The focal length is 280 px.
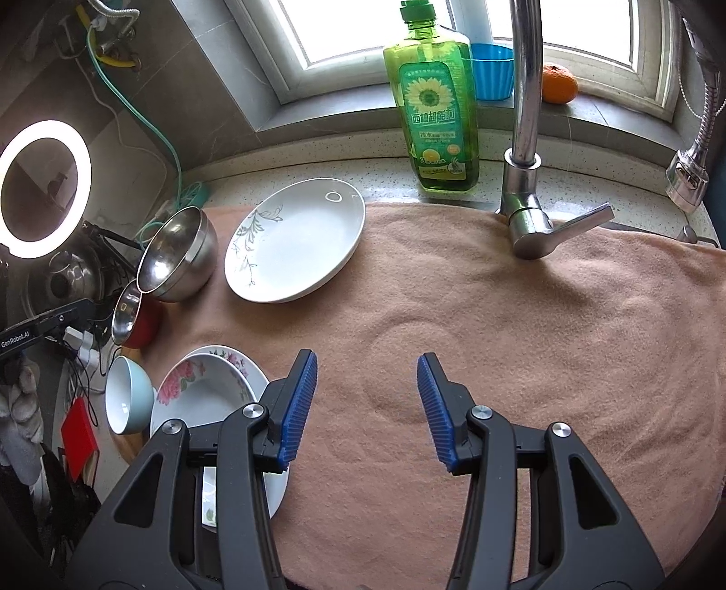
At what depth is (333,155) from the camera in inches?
17.43

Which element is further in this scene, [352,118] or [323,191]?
[352,118]

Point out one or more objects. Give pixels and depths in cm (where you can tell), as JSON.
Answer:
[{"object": "ring light", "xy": [43, 191]}, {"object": "pink towel", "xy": [499, 341], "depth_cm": 20.8}, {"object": "pale blue bowl", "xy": [127, 395]}]

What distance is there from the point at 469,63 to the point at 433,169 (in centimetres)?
14.6

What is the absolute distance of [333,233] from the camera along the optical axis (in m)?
0.318

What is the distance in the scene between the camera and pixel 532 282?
0.711ft

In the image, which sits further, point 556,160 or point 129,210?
point 129,210

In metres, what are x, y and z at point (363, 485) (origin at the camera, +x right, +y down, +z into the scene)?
(-0.001, 0.161, 0.184)

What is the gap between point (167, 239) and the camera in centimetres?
34.6

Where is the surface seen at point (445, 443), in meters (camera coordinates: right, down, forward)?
(0.024, 0.047, 0.071)

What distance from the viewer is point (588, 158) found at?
26.9 centimetres

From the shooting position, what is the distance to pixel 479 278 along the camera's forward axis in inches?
9.29

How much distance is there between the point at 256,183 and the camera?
504 mm

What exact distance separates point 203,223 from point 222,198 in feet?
0.874

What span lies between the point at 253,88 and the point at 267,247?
351 mm

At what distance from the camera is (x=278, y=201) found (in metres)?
0.356

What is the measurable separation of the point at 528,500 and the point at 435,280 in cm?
21.3

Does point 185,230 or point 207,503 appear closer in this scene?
point 207,503
